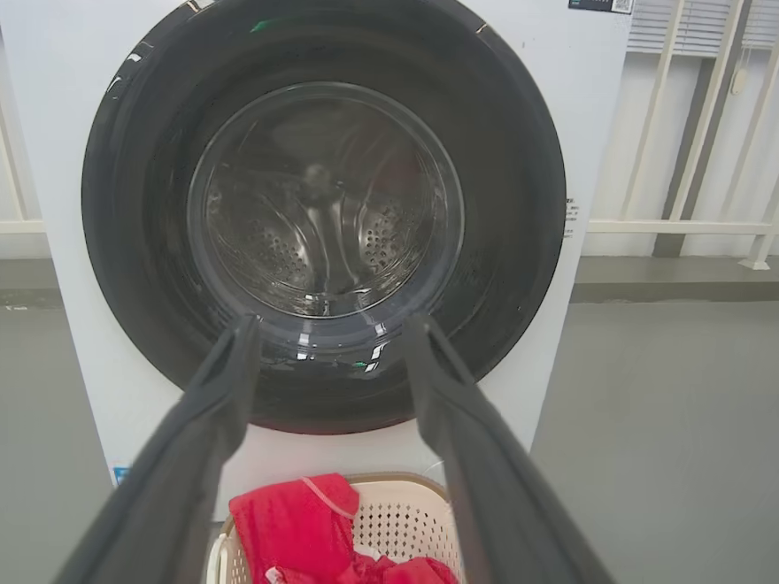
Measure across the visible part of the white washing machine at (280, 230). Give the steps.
Actual size: about 56.7 cm
Edges: (47, 230), (583, 230)
Size in the image = 583 - 47 = 536 px
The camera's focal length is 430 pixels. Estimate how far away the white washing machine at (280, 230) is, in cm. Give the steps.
Distance = focal length * actual size / size in the image = 430 * 56.7 / 536 = 45.5 cm
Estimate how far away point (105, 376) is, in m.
0.523
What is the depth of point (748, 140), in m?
1.216
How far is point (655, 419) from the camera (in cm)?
91.4
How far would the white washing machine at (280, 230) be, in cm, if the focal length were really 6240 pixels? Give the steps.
Distance = focal length * actual size / size in the image = 6240 * 56.7 / 536 = 660.1 cm
